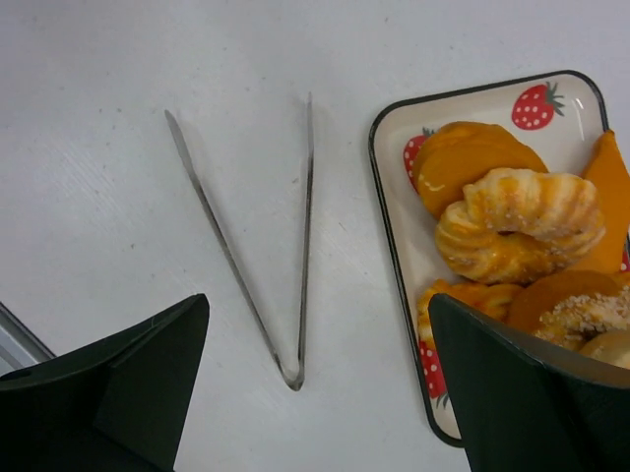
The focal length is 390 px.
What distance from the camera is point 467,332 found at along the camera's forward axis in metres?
0.115

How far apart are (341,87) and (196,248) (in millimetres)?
208

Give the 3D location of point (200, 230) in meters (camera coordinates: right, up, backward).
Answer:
(-0.114, 0.010, -0.360)

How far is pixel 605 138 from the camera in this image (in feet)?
1.276

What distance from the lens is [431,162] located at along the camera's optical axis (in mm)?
311

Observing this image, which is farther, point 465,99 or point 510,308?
point 465,99

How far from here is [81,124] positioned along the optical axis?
0.341m

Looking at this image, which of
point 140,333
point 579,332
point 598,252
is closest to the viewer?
point 140,333

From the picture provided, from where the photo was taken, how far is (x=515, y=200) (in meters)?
0.292

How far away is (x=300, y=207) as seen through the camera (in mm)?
374

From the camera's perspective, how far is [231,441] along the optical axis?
369mm

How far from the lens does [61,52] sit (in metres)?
0.337

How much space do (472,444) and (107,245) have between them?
34.0 cm

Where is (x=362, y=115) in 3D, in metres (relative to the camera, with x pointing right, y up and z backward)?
(0.039, 0.124, -0.381)

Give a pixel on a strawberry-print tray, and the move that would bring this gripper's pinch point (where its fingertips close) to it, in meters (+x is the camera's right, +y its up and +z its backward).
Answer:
[472, 103], offset (0.155, 0.159, -0.244)

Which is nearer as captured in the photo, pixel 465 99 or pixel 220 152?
pixel 220 152

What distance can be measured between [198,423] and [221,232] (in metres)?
0.182
